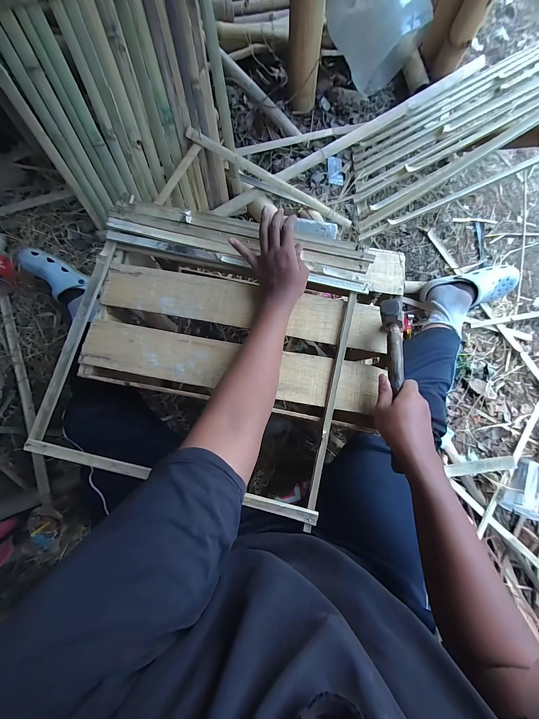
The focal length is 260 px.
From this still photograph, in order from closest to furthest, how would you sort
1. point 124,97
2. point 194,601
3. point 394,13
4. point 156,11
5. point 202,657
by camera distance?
point 202,657 → point 194,601 → point 156,11 → point 124,97 → point 394,13

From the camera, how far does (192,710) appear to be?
0.16 meters

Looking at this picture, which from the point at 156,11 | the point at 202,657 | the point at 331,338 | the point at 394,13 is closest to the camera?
the point at 202,657

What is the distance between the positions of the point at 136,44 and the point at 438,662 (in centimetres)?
108.6

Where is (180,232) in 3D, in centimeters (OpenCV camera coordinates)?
(-17.6, -25.2, 52.2)

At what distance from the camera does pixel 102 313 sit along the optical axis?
20.52 inches

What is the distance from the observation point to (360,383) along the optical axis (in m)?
0.48

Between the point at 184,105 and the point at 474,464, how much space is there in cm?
122.9

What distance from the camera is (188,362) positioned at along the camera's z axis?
0.50 m

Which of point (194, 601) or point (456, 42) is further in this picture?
point (456, 42)

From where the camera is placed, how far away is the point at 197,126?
68.8cm

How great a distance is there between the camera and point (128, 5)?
0.53 meters

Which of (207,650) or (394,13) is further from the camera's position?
(394,13)

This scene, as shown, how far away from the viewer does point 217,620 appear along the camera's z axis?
0.21 m

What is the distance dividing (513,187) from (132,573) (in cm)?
146.9

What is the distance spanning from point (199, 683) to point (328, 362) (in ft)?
1.35

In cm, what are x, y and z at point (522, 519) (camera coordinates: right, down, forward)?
(72.9, 46.0, 76.0)

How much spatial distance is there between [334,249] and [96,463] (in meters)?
0.58

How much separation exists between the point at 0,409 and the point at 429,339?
125.4cm

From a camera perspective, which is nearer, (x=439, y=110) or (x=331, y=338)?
(x=331, y=338)

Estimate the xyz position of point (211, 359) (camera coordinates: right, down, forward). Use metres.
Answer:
(-0.109, 0.000, 0.494)

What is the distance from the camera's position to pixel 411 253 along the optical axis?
910 millimetres

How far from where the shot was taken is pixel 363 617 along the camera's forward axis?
0.827 feet
